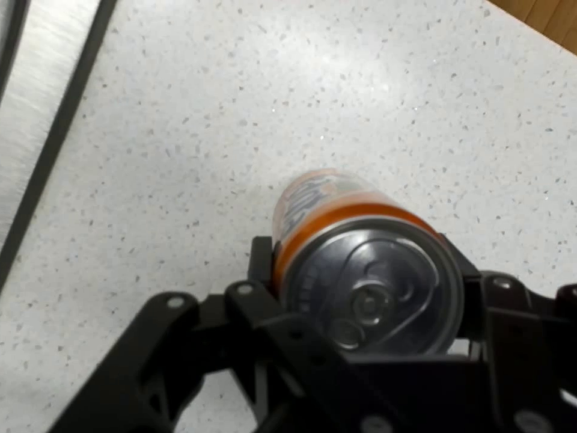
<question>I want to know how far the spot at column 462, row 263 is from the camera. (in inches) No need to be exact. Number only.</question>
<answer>6</answer>
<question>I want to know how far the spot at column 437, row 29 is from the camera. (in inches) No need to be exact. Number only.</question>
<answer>10</answer>
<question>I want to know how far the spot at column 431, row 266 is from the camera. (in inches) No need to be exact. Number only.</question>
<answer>5</answer>
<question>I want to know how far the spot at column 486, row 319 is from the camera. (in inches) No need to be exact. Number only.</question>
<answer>4</answer>
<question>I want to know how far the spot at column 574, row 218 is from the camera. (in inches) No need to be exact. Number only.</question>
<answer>11</answer>
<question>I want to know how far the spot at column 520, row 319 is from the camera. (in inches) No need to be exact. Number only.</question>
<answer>4</answer>
